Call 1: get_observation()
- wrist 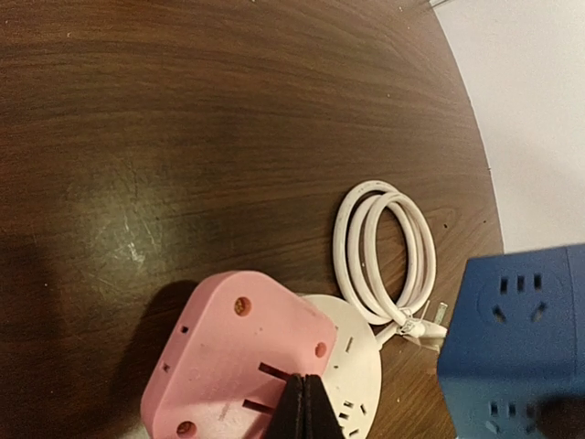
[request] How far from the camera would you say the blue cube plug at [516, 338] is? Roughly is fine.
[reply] 7cm
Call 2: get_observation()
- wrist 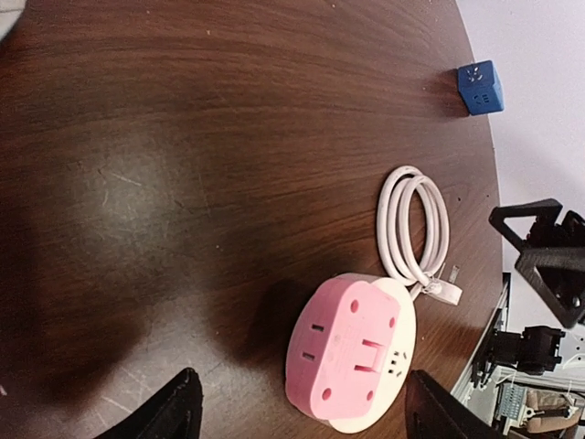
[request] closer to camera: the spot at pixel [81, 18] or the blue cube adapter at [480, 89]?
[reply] the spot at pixel [81, 18]
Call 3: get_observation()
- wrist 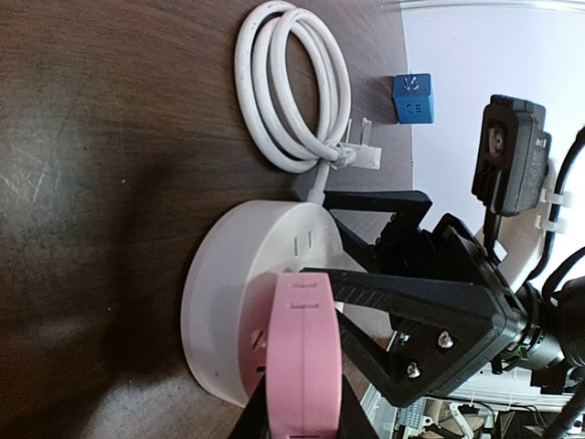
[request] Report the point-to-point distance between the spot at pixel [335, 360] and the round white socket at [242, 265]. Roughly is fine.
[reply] 5cm
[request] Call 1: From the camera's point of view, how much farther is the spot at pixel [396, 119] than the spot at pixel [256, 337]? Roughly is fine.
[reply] 15cm
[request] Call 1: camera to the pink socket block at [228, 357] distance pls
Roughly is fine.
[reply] 8cm
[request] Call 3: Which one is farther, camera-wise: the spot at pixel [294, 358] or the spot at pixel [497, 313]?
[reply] the spot at pixel [497, 313]
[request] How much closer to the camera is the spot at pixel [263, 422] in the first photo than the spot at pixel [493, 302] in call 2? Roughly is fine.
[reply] 44cm
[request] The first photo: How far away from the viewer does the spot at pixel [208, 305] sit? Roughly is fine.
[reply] 8cm
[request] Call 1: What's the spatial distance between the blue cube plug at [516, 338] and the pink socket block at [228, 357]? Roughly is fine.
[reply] 9cm
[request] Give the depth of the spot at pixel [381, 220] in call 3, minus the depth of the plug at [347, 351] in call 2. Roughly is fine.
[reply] 21cm
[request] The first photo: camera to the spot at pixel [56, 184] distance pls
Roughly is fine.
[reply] 8cm
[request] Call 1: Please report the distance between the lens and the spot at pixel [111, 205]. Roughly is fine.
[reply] 10cm
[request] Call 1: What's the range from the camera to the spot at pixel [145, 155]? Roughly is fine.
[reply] 11cm
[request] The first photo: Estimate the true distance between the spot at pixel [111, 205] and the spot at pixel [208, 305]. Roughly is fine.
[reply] 6cm
